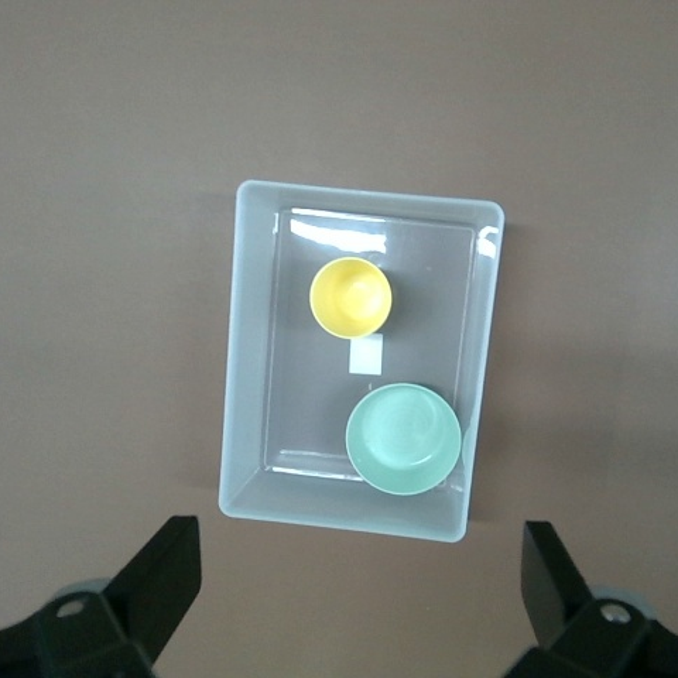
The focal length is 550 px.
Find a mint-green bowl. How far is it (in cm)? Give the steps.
Position in the image: (403, 431)
Edges: (378, 388), (429, 489)
Apparent size = sqrt((429 - 378)**2 + (489 - 388)**2) = 113 px
Actual size ~ 12.2 cm
Depth = focal length * actual size / apparent size = 550 * 12.2 / 113 = 59.4 cm
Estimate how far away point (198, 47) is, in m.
0.58
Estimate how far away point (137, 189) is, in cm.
59.8
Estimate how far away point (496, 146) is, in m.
0.58
